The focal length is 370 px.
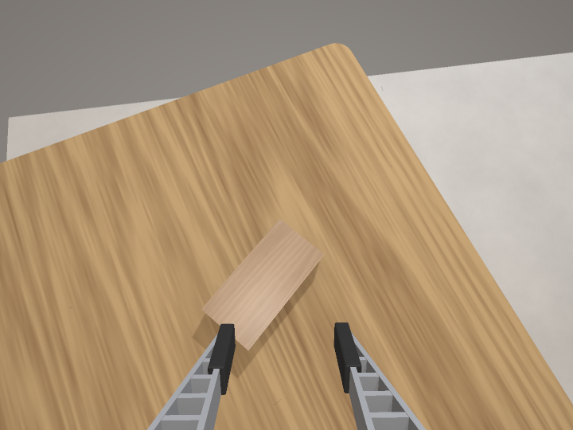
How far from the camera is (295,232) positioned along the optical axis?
287 mm

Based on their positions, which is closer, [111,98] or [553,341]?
[553,341]

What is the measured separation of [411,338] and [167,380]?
192 millimetres

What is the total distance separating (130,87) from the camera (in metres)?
1.206

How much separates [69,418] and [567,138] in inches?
19.48

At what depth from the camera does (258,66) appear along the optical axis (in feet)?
4.128

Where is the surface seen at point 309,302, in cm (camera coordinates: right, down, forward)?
(1.9, 7.1, 29.8)

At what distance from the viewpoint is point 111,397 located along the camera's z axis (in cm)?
27.0

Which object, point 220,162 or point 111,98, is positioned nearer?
point 220,162

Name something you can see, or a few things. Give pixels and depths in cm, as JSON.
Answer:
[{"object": "block", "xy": [263, 283], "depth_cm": 27.4}]

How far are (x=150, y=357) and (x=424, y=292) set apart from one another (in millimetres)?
226

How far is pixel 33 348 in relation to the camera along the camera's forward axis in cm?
27.7

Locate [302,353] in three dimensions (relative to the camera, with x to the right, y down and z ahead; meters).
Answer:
(0.013, 0.109, 0.286)

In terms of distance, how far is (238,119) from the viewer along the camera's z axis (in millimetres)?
344

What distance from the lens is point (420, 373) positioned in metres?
0.286

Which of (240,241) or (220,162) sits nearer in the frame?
(240,241)

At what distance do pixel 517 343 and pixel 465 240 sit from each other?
0.091 m

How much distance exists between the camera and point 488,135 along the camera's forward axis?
0.354 metres
